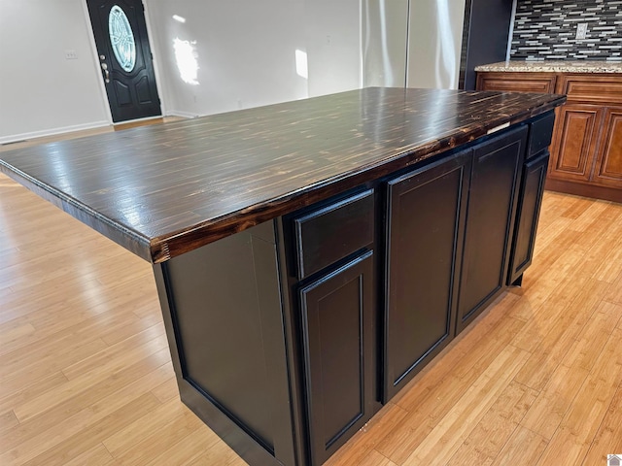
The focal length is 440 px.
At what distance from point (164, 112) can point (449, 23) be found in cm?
576

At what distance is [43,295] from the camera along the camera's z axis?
2.32 m

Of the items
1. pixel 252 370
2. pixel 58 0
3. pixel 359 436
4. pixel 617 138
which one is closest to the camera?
pixel 252 370

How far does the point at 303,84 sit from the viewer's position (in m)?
5.22

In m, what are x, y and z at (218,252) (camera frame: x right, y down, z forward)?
(-0.22, 0.05, 1.06)

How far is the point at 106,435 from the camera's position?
4.75 feet

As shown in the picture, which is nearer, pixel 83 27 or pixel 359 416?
pixel 359 416

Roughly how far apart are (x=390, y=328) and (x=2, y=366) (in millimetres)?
1620

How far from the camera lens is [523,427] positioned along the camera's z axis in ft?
4.52

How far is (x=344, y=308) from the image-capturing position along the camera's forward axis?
1.08m

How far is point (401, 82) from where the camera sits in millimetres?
3643

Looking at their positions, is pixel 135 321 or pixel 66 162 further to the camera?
pixel 135 321

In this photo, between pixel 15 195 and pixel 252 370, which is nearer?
pixel 252 370

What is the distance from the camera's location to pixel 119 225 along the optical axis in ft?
2.34

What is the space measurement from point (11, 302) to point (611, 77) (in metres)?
3.81

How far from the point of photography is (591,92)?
295 cm

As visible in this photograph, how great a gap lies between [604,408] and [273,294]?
1238mm

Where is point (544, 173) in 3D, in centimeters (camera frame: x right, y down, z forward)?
(103, -26, 192)

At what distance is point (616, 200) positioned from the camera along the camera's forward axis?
3133mm

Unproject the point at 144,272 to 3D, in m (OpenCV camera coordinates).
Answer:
(-0.97, 0.23, 2.54)

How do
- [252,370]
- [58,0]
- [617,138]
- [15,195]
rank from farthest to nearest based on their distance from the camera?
1. [58,0]
2. [15,195]
3. [617,138]
4. [252,370]

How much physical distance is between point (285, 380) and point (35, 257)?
2446mm

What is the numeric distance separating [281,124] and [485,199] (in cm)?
77
